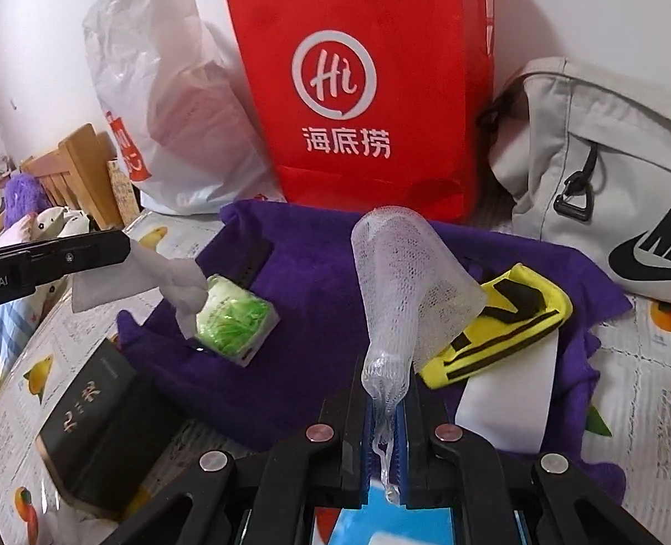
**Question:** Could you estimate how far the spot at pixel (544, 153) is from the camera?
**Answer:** The distance from the camera to the spot at pixel (544, 153) is 0.229m.

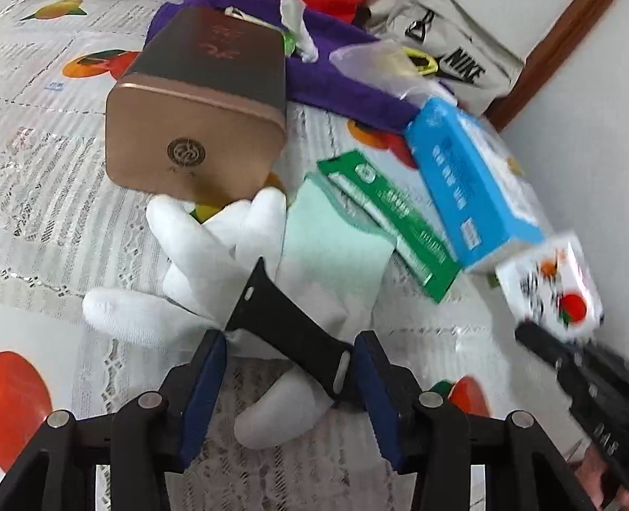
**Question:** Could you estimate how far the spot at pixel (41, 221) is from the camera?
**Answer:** The distance from the camera to the spot at pixel (41, 221) is 0.111m.

